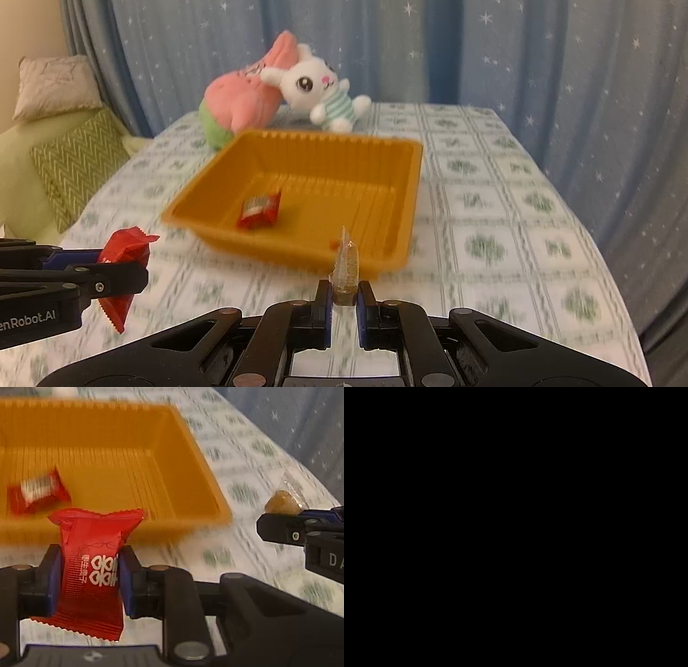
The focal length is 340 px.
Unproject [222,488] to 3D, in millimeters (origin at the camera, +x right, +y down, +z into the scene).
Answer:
(70, -51, 467)

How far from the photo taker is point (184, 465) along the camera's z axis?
1.327 feet

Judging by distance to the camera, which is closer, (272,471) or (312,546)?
(312,546)

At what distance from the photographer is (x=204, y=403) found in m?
0.632

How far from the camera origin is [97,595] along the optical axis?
0.459 feet

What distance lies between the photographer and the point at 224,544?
0.398 m

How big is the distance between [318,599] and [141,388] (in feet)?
1.604

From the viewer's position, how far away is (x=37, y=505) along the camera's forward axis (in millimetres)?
335

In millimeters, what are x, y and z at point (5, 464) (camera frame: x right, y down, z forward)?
(-206, -75, 384)

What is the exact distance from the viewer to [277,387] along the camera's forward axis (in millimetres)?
908

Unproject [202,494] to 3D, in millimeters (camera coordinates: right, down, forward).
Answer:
(33, -34, 372)

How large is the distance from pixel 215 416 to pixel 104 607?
0.530 m

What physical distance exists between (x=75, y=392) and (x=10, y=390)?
0.131 meters

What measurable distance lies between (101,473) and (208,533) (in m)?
0.152

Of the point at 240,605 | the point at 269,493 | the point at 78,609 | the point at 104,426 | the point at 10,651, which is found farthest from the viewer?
the point at 269,493

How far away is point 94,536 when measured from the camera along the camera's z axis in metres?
0.145

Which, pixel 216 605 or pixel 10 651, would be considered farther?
pixel 216 605

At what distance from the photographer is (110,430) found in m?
0.437

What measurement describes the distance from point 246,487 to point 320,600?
0.193m

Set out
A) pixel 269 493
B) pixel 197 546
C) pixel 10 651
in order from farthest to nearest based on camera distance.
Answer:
pixel 269 493, pixel 197 546, pixel 10 651

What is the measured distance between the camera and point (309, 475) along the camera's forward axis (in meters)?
0.550

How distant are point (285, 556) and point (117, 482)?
231 mm

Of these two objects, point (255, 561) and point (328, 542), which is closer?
point (328, 542)
